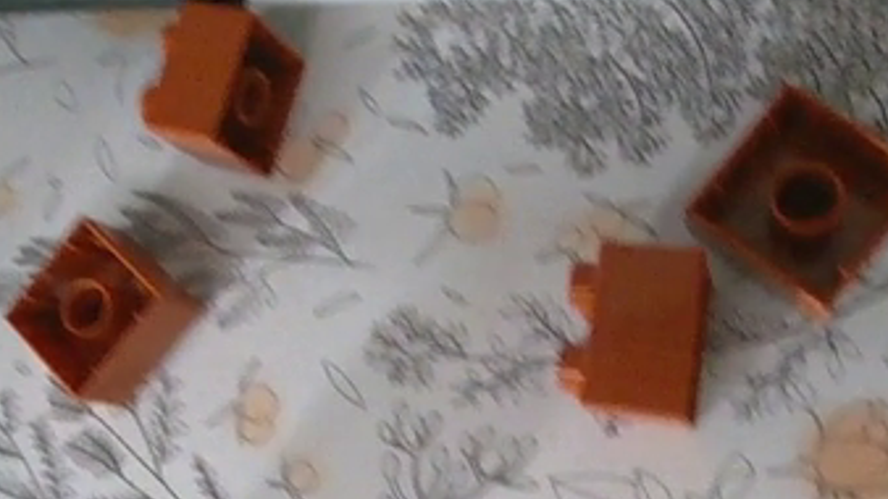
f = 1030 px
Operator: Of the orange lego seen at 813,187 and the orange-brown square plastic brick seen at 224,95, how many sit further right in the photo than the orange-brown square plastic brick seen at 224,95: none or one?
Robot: one
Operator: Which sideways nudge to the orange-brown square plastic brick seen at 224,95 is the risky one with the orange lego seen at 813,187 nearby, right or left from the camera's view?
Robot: right
